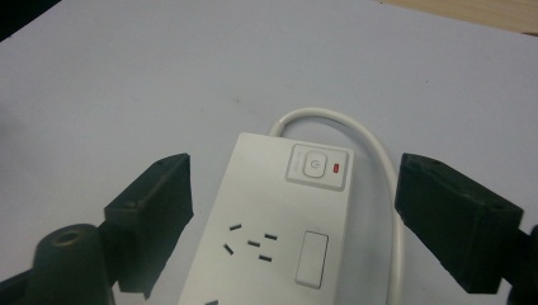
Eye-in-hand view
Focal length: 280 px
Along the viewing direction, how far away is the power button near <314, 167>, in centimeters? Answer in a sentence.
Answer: The power button near <314, 167> is at a depth of 18.0 cm.
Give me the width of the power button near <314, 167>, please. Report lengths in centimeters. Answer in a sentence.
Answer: To grasp the power button near <314, 167>, the gripper must open about 1.3 cm.
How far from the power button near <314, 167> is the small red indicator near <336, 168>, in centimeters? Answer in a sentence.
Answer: The straight-line distance between the small red indicator near <336, 168> and the power button near <314, 167> is 1.5 cm.
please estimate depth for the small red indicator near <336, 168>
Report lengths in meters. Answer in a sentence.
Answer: Looking through the camera, the small red indicator near <336, 168> is about 0.178 m away.
